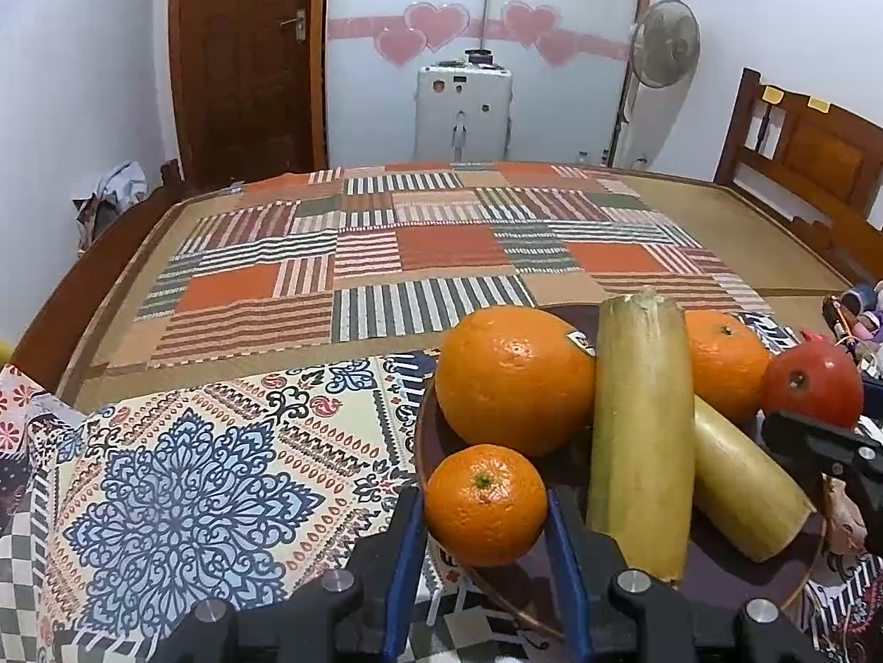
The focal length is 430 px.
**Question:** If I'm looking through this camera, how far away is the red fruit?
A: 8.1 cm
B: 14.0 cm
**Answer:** B: 14.0 cm

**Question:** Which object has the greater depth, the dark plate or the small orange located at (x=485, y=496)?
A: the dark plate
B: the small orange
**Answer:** A: the dark plate

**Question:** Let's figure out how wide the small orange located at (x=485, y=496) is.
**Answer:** 3.2 cm

